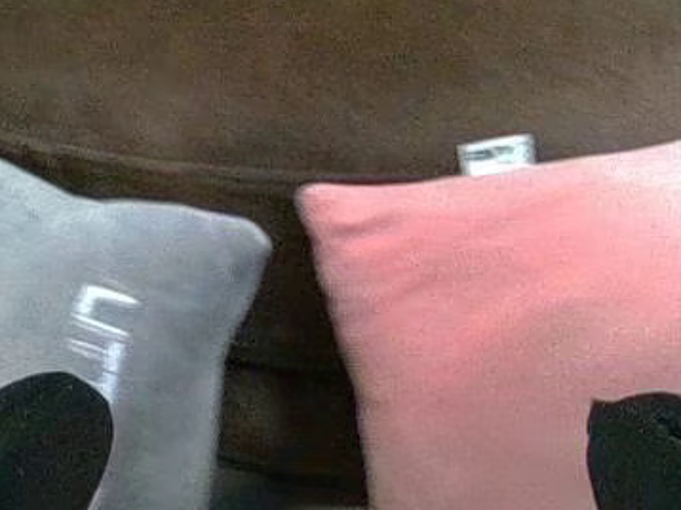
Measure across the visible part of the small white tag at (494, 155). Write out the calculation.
True size ≈ 3.4 cm
Endpoints: (460, 162), (534, 148)
Size in the image = √((534 − 460)² + (162 − 148)²) = 75 px
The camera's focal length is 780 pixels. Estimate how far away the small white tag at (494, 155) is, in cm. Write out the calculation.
Depth = focal length × true size ÷ size in the image = 780 × 3.4 ÷ 75 = 35.4 cm
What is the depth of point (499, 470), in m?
0.349
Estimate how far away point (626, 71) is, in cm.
36.3
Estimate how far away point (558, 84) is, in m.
0.359
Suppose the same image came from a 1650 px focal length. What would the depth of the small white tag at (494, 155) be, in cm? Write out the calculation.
Depth = focal length × true size ÷ size in the image = 1650 × 3.4 ÷ 75 = 74.8 cm
